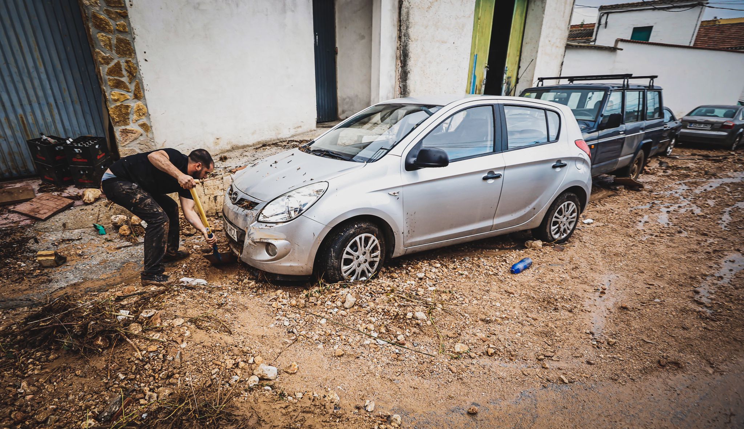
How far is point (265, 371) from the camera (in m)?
2.42
